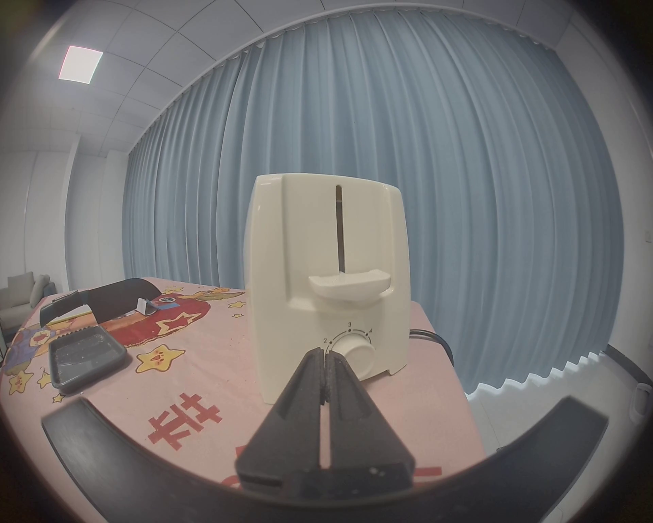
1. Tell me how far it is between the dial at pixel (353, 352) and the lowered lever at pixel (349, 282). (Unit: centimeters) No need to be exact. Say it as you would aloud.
Five centimetres
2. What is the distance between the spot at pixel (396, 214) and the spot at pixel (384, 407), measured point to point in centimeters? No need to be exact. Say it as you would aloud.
Fourteen centimetres
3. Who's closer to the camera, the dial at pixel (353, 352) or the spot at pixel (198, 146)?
The dial at pixel (353, 352)
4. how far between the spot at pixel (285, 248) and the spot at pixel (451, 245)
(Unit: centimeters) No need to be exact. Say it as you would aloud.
Eighty-six centimetres
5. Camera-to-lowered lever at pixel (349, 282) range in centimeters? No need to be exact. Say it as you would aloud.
Ten centimetres
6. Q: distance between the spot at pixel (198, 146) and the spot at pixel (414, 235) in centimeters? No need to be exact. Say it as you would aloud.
One hundred seventy-nine centimetres
